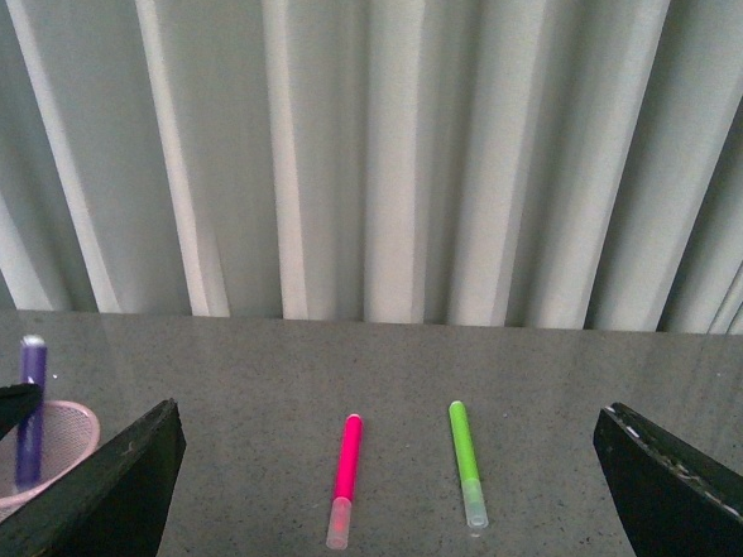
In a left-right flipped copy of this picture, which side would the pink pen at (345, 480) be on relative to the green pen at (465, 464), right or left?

Right.

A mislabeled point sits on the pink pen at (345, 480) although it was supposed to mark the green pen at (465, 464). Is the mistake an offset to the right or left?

Left.

